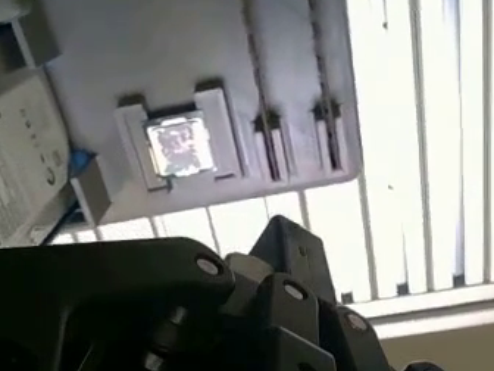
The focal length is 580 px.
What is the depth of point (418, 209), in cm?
38.2
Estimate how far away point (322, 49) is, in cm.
32.5
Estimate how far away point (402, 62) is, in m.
0.335
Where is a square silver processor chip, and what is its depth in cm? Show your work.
Position in the image: (180, 145)
Edges: (174, 115), (186, 176)
Apparent size = sqrt((186 - 174)**2 + (176 - 115)**2) = 62 px
Physical size ~ 3.6 cm
Distance from the camera = focal length * physical size / apparent size = 580 * 3.6 / 62 = 33.7 cm
